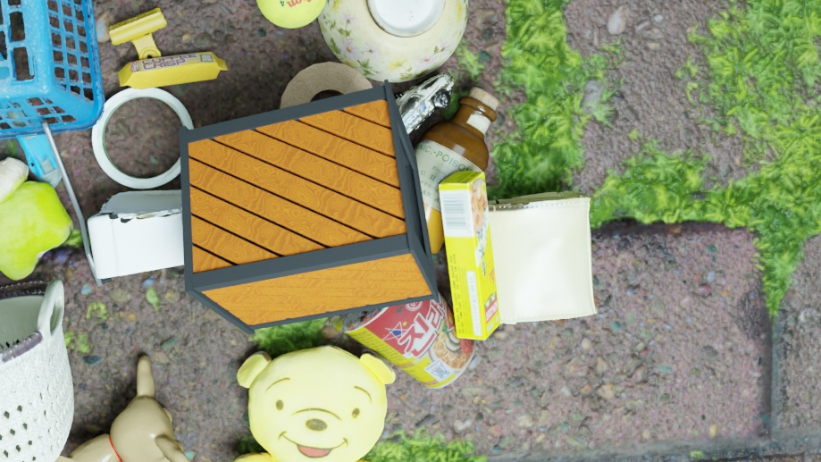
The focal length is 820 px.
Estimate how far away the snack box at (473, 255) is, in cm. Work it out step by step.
Edge pixels: (461, 170), (480, 340)
Actual size: about 15.2 cm
Size in the image = sqrt((480 - 461)^2 + (340 - 170)^2) = 171 px
Depth = focal length * actual size / size in the image = 820 * 15.2 / 171 = 72.9 cm
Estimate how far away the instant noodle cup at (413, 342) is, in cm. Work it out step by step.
Edge pixels: (348, 314), (453, 381)
Actual size: about 11.7 cm
Size in the image = sqrt((453 - 348)^2 + (381 - 314)^2) = 125 px
Depth = focal length * actual size / size in the image = 820 * 11.7 / 125 = 76.8 cm
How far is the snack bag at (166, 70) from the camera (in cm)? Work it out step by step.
Edge pixels: (118, 77), (226, 63)
Actual size: about 9.9 cm
Size in the image = sqrt((226 - 118)^2 + (77 - 63)^2) = 109 px
Depth = focal length * actual size / size in the image = 820 * 9.9 / 109 = 74.5 cm
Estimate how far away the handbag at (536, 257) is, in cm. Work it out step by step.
Edge pixels: (541, 193), (541, 321)
Actual size: about 12.3 cm
Size in the image = 321 - 193 = 128 px
Depth = focal length * actual size / size in the image = 820 * 12.3 / 128 = 78.8 cm
